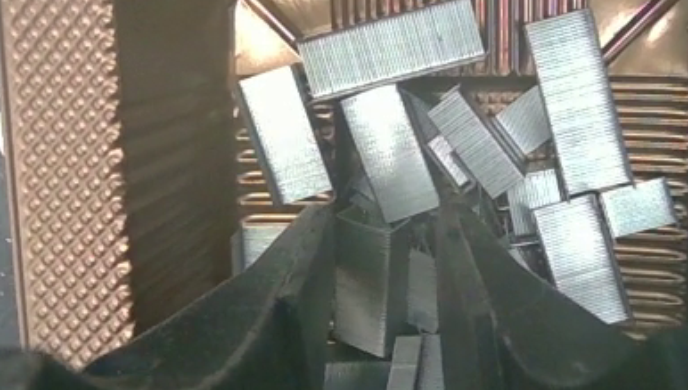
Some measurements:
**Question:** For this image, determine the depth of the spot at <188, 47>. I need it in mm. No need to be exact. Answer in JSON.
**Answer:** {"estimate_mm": 138}

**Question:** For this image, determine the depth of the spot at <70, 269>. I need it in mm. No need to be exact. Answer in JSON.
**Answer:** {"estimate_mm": 125}

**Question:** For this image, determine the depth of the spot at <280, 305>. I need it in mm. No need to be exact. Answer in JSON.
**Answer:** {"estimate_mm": 98}

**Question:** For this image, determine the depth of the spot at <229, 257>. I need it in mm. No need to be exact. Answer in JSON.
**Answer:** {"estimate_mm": 160}

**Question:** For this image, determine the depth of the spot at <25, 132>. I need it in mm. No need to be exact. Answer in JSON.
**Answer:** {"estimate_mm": 121}

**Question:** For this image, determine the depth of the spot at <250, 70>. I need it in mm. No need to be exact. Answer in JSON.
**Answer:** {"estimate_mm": 155}

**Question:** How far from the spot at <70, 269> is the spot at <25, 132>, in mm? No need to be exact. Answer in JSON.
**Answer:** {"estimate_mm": 22}

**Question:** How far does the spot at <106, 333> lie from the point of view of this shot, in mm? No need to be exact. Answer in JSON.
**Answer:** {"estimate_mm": 127}

